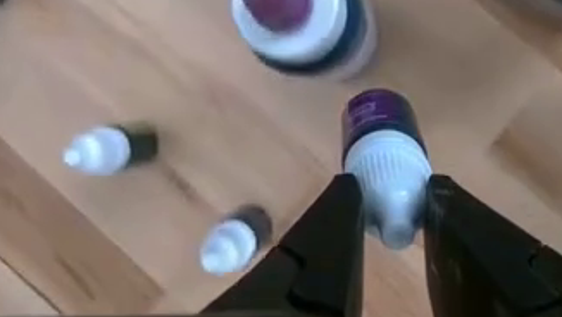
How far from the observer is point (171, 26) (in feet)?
0.786

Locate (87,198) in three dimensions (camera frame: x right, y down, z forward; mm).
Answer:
(-84, 17, 259)

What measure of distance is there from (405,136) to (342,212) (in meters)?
0.033

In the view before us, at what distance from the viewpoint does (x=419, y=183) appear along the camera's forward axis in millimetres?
101

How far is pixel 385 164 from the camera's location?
0.343 feet

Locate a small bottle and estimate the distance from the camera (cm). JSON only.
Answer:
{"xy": [385, 155], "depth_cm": 10.6}

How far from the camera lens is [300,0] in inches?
4.96

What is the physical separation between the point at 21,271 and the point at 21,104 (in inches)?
2.98

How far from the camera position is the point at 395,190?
9.9 cm

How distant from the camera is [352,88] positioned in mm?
222

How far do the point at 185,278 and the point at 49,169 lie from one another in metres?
0.079

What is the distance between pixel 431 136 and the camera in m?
0.215

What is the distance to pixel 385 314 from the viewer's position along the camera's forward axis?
0.750 feet

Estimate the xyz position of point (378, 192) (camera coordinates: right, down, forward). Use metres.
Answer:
(0.018, 0.006, 0.101)

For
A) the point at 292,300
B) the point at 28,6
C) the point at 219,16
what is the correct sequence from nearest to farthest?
the point at 292,300 < the point at 219,16 < the point at 28,6

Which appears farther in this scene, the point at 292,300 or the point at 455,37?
the point at 455,37

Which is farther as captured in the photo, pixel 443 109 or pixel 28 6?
pixel 28 6

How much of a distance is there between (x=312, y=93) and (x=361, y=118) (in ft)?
0.337
